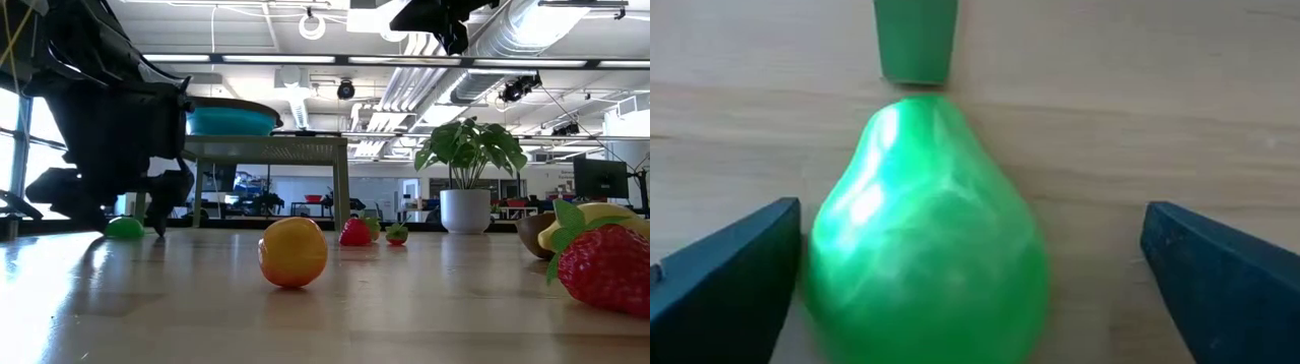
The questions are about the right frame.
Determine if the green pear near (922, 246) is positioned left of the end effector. Yes
